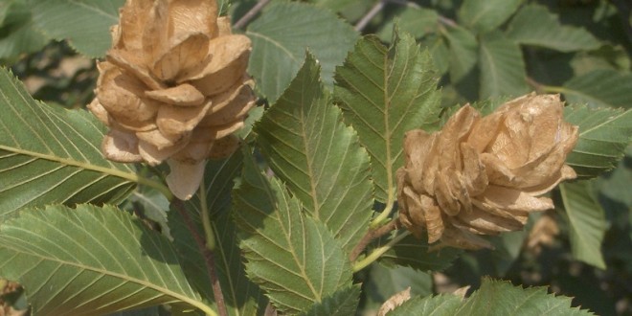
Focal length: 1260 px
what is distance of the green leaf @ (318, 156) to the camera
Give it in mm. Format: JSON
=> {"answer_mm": 296}
